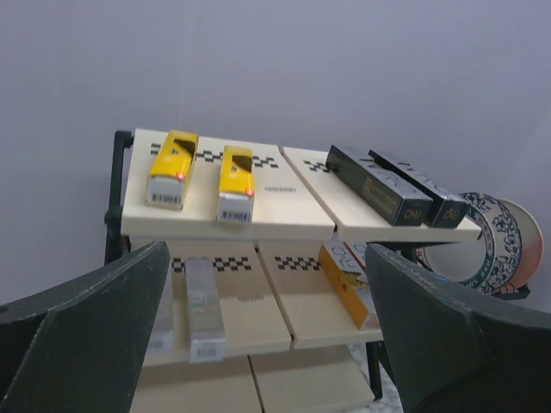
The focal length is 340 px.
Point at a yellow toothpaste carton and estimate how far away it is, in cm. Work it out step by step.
Location: (170, 169)
Endpoints: (153, 164), (190, 173)
Size in the image = √((190 - 153)² + (173 - 164)²) = 38 px
True size ≈ 3.7 cm
Distance from the camera = focal length · true size / size in the image = 340 · 3.7 / 38 = 33.1 cm
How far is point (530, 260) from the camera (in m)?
0.67
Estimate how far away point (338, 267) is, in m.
0.60
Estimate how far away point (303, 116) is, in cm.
64.8
